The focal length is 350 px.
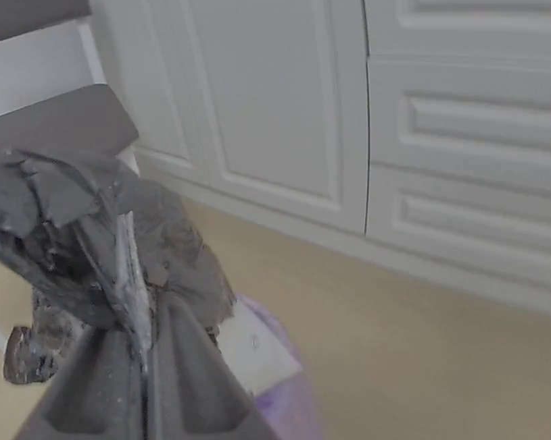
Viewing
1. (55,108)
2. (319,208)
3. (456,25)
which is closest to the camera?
(456,25)

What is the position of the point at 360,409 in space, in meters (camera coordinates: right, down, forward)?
(0.149, 0.303, 0.579)

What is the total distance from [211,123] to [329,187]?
11.51 inches

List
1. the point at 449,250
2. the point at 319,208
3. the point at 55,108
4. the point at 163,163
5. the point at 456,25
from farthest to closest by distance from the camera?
the point at 163,163 > the point at 319,208 > the point at 449,250 > the point at 55,108 > the point at 456,25

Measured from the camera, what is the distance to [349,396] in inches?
23.55

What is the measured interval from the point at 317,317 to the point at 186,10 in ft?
2.152

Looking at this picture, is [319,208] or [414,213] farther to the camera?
[319,208]

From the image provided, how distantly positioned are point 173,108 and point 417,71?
0.559 m

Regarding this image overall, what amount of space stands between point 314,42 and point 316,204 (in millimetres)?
336

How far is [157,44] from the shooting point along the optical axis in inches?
27.42

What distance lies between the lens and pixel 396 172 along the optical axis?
2.037 feet

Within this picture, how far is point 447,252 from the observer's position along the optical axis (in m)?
0.673

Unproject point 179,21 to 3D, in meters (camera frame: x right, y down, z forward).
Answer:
(-0.177, -0.403, 0.624)

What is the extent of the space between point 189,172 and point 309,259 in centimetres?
38.3

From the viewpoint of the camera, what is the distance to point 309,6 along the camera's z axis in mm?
494

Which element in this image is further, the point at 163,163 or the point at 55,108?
the point at 163,163

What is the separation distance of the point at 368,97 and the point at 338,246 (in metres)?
0.356

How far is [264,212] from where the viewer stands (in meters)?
0.880

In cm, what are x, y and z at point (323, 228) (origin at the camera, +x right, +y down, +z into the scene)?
(10.4, 1.9, 80.9)

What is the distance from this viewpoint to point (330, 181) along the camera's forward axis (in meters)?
0.710

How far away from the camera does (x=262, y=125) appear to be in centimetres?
70.2

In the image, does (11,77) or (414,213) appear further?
(11,77)

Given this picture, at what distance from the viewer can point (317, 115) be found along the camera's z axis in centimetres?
62.5
